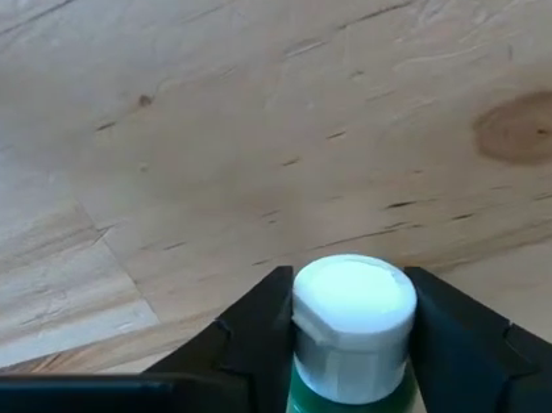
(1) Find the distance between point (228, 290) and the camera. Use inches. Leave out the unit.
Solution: 4.7
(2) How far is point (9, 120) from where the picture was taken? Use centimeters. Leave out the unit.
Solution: 9.9
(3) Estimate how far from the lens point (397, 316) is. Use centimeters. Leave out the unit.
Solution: 8.3
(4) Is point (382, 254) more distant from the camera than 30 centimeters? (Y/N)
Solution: N
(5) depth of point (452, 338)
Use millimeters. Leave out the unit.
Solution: 69
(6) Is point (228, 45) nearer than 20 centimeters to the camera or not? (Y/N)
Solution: Y
